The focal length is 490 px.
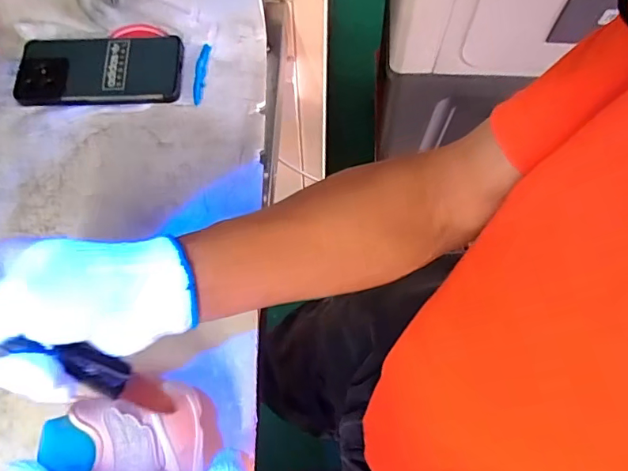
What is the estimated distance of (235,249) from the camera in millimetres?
336

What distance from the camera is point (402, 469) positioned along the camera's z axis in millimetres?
404

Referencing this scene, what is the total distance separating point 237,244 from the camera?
1.106 feet

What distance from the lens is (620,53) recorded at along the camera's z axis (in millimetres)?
265

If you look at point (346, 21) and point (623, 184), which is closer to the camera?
point (623, 184)

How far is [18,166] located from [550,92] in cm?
47.0

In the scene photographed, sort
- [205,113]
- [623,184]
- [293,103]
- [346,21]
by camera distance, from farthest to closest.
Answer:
[346,21] → [293,103] → [205,113] → [623,184]

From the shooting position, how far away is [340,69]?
70.37 inches

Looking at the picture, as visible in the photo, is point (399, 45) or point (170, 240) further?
point (399, 45)

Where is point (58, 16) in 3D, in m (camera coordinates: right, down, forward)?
(-0.275, -0.236, 0.532)

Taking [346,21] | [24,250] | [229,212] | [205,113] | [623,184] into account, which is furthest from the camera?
[346,21]

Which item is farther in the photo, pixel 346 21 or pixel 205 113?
pixel 346 21

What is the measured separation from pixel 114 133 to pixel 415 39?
480 mm

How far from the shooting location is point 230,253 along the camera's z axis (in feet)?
1.095

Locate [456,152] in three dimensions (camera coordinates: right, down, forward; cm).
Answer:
(10.9, -6.3, 37.6)

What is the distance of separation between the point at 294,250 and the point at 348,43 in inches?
58.29

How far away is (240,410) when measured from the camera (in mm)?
402

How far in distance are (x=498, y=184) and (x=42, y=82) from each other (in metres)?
0.449

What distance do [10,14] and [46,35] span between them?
0.046 metres

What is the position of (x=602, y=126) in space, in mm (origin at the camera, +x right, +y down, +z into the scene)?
(144, -54, 247)

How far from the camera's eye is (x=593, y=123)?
0.839ft

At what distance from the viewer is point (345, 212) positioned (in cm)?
36.2

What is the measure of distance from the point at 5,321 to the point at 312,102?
0.574 meters
